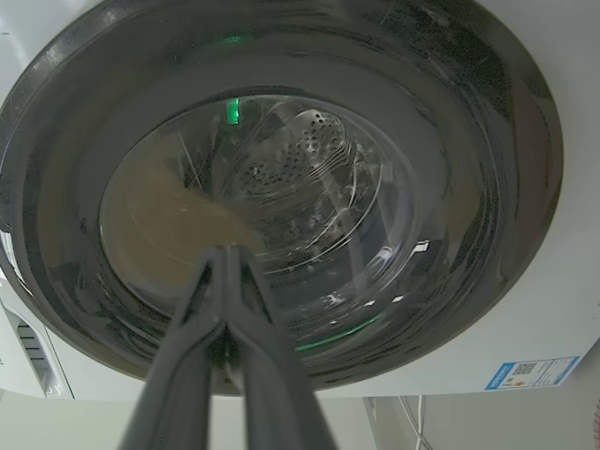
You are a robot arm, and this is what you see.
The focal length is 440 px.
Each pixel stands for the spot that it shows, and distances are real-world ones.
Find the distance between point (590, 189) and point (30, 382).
69.4 cm
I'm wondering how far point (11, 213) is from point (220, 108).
19.3 cm
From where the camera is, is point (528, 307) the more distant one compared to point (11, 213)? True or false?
true
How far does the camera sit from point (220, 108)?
33.5 cm
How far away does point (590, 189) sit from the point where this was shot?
47.0 cm
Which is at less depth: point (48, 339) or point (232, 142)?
point (232, 142)
